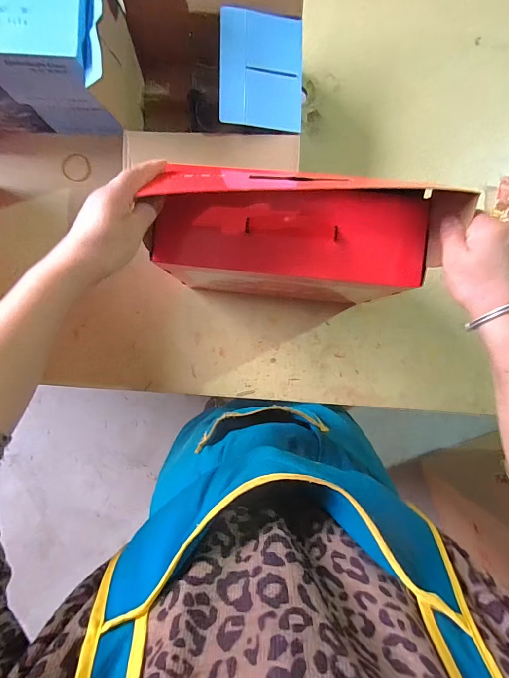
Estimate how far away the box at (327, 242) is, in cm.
42.9
